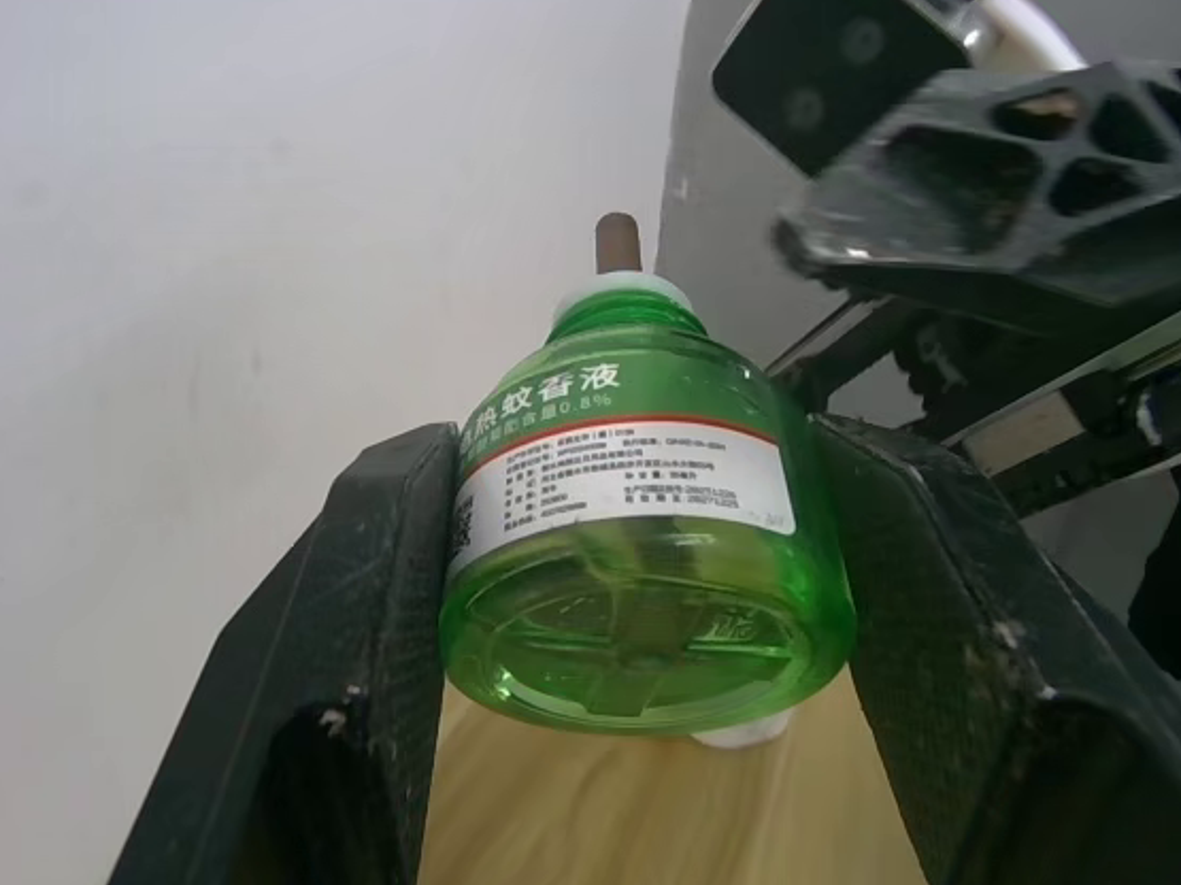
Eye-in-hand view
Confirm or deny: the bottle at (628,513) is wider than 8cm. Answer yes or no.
no

